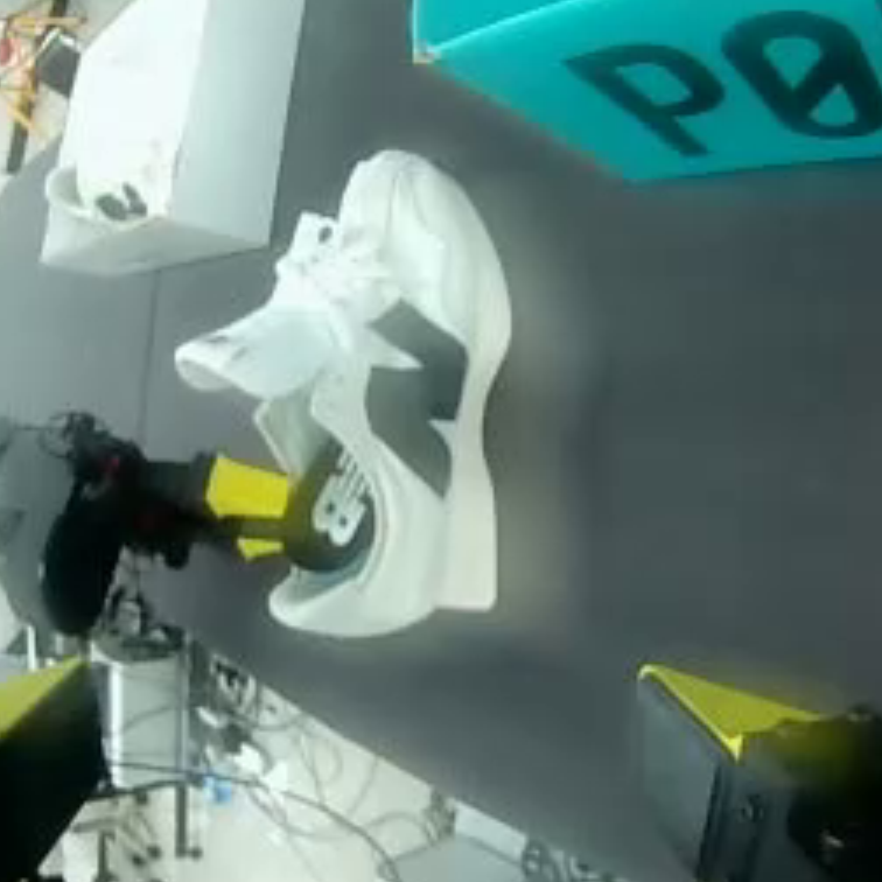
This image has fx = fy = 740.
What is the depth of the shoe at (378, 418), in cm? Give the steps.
Real span ≈ 24.1 cm
Edges: (301, 219), (452, 607)
Span in pixels = √((452 - 301)² + (607 - 219)²) = 416 px
Distance = focal length × real span / span in pixels = 740 × 24.1 / 416 = 42.9 cm
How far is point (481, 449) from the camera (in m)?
0.423
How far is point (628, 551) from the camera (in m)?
0.353
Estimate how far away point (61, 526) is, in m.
0.365
